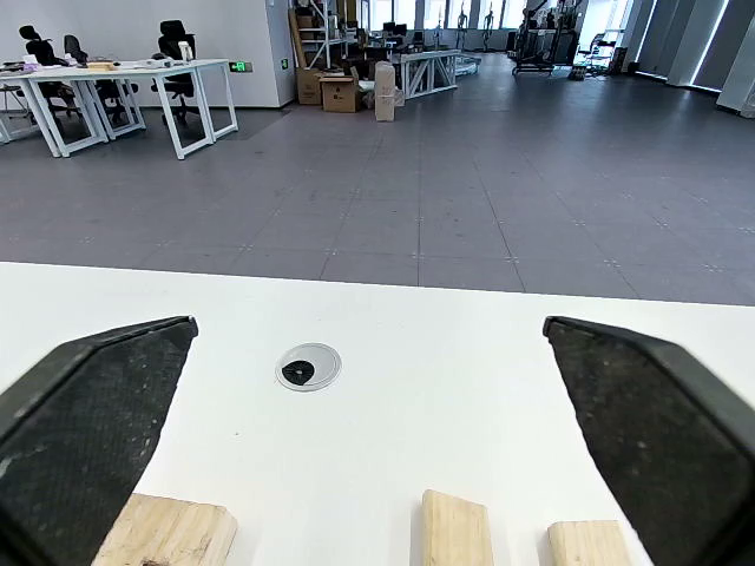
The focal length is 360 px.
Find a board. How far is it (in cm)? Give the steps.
Location: (457, 525)
Endpoints: (424, 528), (488, 528)
Size in pixels = 488 - 424 = 64 px
Physical size ≈ 3.6 cm
Depth = focal length · physical size / size in pixels = 360 · 3.6 / 64 = 20.2 cm
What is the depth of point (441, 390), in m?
0.298
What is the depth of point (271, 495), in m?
0.235
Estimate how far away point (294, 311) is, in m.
0.380
